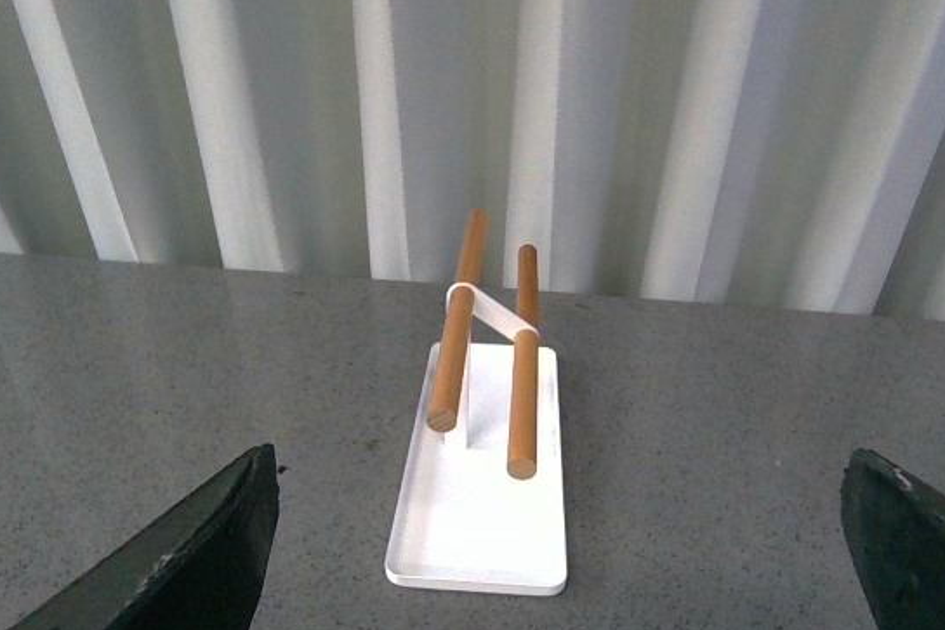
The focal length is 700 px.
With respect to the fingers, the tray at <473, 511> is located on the left.
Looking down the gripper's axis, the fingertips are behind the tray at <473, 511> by 10 in.
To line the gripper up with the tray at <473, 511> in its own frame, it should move 1 in left and 10 in down.
